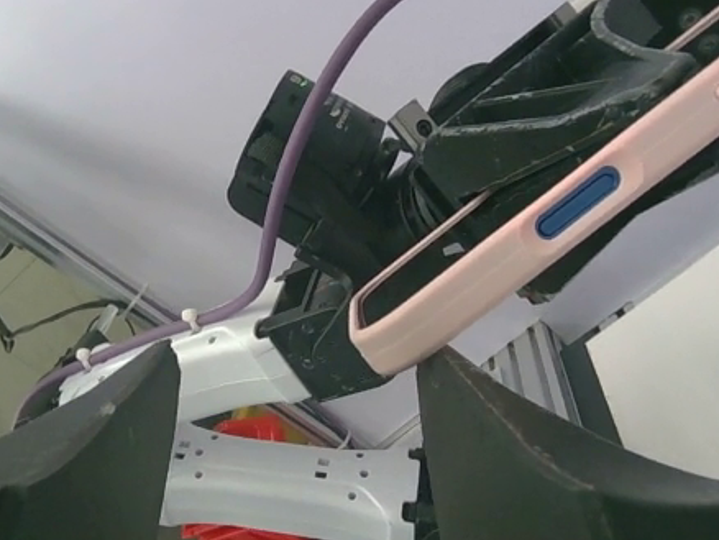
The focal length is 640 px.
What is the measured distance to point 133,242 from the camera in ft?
2.388

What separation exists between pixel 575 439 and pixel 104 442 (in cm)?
6.6

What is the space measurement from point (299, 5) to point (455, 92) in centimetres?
39.7

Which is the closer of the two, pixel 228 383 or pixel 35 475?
pixel 35 475

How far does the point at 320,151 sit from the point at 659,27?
134mm

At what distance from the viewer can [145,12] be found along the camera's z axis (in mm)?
591

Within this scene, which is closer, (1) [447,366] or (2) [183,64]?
(1) [447,366]

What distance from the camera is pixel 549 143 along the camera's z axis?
16.7 centimetres

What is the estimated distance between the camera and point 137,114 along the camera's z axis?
0.646 meters

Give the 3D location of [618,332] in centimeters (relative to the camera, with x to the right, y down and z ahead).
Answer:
(23.9, 5.8, 61.6)

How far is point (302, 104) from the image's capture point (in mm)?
271

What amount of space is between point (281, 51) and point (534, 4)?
0.226 metres

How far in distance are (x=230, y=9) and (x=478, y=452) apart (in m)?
0.571

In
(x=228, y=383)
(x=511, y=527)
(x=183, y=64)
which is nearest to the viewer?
(x=511, y=527)

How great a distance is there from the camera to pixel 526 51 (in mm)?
237

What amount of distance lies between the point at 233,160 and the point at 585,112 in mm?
541

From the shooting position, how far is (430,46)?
593 millimetres

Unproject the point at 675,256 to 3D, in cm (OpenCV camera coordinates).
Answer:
(31.8, -1.3, 67.4)

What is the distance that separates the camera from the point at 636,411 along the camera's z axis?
1.767 feet

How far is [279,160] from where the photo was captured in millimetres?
281

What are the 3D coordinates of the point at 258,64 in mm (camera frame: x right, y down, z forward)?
(-97, -195, 605)

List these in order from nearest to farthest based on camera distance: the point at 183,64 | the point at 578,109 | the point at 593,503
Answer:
the point at 593,503 < the point at 578,109 < the point at 183,64

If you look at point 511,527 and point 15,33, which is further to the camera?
point 15,33
